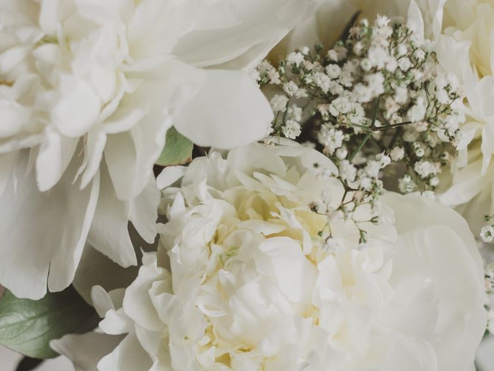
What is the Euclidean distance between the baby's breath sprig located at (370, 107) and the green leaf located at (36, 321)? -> 6.2 in
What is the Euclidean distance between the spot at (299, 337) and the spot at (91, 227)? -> 3.4 in
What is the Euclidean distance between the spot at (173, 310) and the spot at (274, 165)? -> 2.6 in
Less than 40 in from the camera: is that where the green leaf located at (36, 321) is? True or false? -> true
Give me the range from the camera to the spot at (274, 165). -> 21.5 in
